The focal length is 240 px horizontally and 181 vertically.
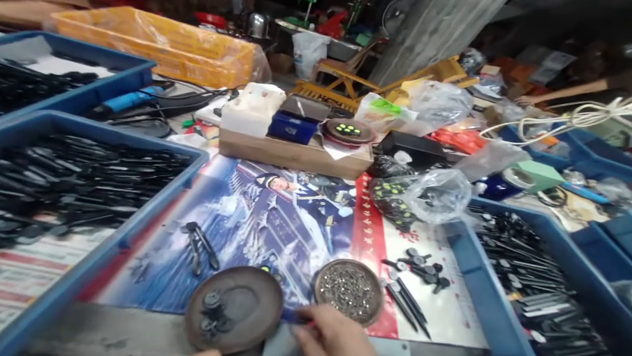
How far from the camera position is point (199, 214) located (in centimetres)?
42.6

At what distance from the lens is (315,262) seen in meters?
0.42

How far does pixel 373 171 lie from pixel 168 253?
0.49 metres

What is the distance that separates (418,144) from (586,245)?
24.59 inches

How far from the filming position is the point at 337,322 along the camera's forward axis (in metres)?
0.27

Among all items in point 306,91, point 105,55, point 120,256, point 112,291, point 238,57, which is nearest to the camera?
point 112,291

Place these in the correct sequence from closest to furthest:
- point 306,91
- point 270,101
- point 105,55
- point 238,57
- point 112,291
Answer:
point 112,291, point 270,101, point 105,55, point 238,57, point 306,91

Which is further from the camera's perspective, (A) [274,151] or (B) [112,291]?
(A) [274,151]

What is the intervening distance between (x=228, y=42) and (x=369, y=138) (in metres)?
0.82

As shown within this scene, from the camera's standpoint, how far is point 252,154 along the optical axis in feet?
1.78

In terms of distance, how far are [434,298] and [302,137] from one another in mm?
454

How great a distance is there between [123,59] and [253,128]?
1.701ft

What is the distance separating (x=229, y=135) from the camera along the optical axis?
487mm

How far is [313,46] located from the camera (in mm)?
2094

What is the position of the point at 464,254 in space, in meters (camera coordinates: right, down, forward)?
(0.298, 0.203, 0.487)

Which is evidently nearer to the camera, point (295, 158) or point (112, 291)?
point (112, 291)

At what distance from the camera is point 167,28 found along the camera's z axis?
88.8 cm

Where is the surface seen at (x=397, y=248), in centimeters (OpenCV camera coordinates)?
(16.3, 18.3, 48.4)

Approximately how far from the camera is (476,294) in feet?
1.44

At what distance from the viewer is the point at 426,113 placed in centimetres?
85.7

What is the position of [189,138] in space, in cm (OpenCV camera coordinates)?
(-27.3, -11.4, 52.0)

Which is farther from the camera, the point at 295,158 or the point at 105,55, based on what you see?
the point at 105,55

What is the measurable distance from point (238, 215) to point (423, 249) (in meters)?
0.38
